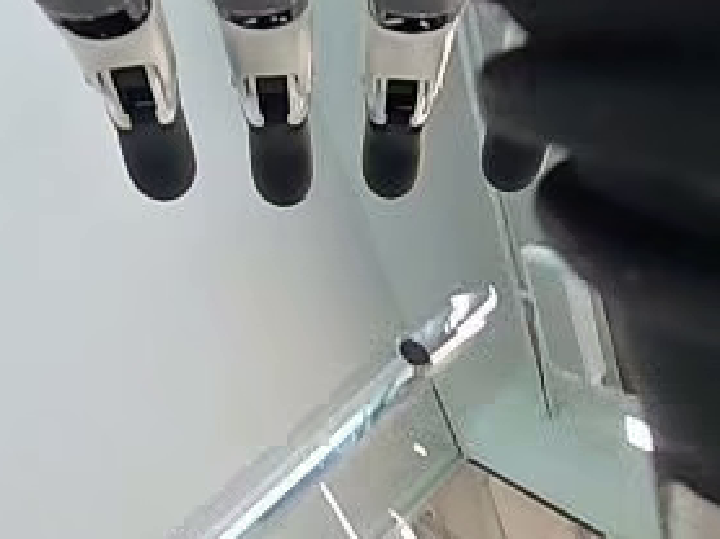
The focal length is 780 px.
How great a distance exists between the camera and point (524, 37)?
0.065m

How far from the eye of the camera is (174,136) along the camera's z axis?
0.550 ft

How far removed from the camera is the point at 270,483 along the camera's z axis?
1.877 ft

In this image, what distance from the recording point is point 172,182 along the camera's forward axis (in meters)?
0.183

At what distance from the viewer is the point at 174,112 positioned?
161 millimetres

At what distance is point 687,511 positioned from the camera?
7.4cm

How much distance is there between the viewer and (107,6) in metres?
0.112

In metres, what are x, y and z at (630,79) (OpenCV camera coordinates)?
(0.019, -0.014, 0.055)

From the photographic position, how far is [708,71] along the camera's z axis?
0.052 meters

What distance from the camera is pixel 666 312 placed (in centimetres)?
6.1
